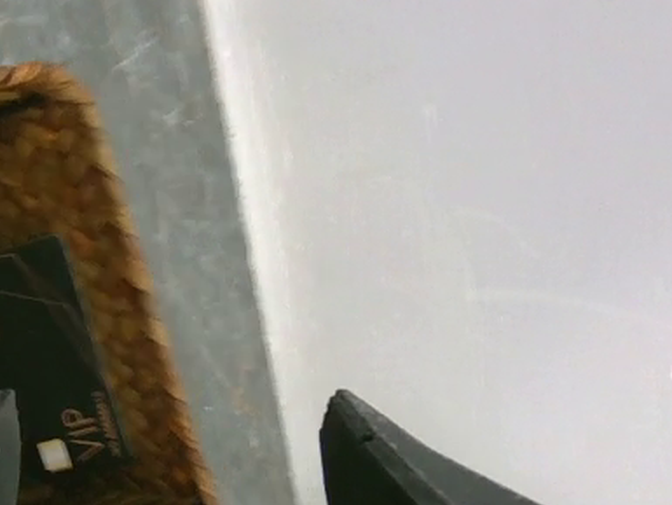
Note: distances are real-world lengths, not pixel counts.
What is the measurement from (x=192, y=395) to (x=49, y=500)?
0.12m

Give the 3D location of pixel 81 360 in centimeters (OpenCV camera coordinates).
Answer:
(-8.5, 3.6, 24.1)

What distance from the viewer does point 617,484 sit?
0.40 metres

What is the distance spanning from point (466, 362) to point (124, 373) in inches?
8.79

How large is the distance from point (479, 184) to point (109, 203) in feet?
0.74

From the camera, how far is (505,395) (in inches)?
16.22

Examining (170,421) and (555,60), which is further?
(555,60)

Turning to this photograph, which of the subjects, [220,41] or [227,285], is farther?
[220,41]

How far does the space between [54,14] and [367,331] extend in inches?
9.29

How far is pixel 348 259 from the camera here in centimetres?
43.6

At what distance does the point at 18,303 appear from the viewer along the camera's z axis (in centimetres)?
23.6

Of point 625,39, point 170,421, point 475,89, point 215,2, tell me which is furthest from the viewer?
point 215,2

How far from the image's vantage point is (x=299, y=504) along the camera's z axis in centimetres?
45.2

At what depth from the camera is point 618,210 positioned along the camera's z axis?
0.38 meters

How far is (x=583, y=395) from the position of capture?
1.298 ft

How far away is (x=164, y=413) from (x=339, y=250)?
0.696 ft

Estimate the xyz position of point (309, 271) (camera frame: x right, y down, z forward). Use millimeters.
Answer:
(-17, 12, 447)

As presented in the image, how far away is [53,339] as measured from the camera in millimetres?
239

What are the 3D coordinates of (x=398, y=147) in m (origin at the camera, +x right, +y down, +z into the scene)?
(0.030, -0.054, 0.414)

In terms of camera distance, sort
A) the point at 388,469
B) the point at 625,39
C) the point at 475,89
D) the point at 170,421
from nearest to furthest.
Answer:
the point at 388,469 → the point at 170,421 → the point at 625,39 → the point at 475,89

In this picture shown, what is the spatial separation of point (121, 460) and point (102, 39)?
0.19m

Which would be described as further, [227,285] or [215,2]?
[215,2]

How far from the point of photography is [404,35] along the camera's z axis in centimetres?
40.3
